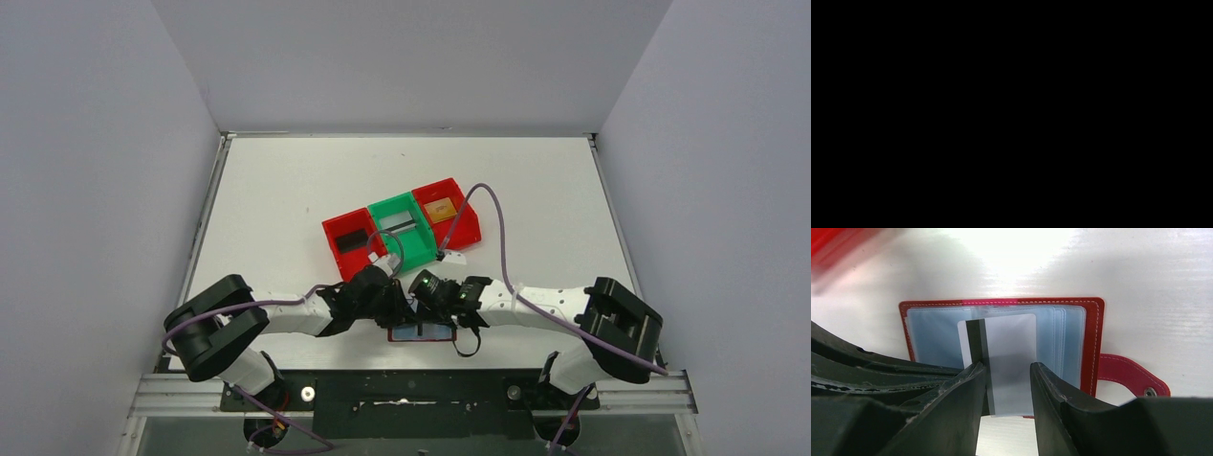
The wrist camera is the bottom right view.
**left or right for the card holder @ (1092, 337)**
right

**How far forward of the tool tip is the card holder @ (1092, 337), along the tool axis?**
0.015 m

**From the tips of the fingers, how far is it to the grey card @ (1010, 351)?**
0.013 m

